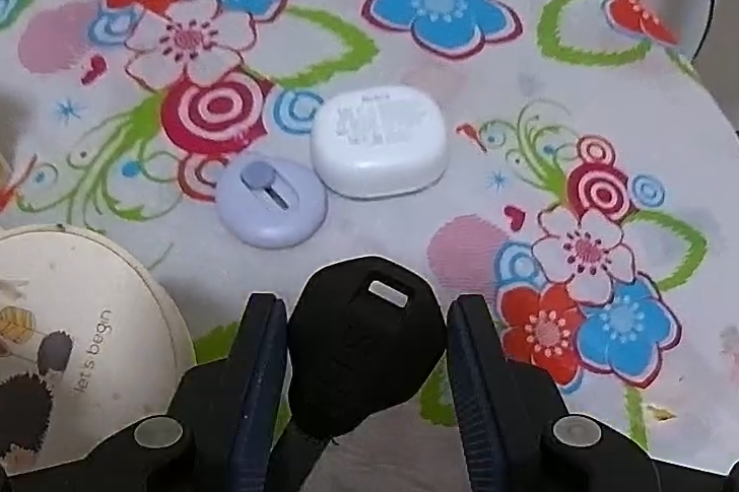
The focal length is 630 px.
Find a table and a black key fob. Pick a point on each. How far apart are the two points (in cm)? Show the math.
Table: pixel (727, 274), depth ≈ 21.0 cm
Black key fob: pixel (366, 340), depth ≈ 11.7 cm
Gap in the image plane ≈ 14.0 cm
Depth gap = 21.0 − 11.7 = 9.3 cm
Total distance = √(gap in the image plane² + depth gap²) = √(14.0² + 9.3²) = 16.8 cm
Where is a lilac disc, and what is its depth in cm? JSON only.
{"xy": [270, 203], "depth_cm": 22.4}
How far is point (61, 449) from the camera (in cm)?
10.3
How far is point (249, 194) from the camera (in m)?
0.23
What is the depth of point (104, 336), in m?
0.12
